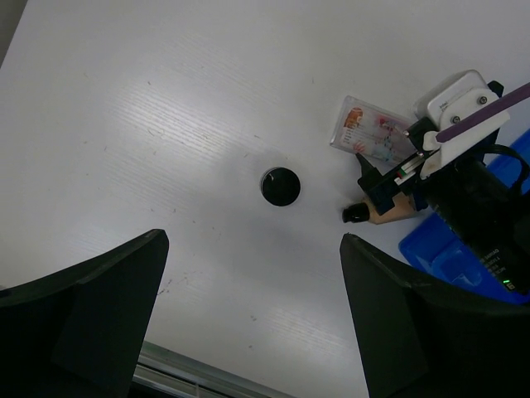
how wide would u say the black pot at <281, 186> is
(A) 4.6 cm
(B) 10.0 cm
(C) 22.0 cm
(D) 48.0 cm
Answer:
(A) 4.6 cm
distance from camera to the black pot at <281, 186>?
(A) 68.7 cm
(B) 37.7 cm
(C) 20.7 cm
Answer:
(B) 37.7 cm
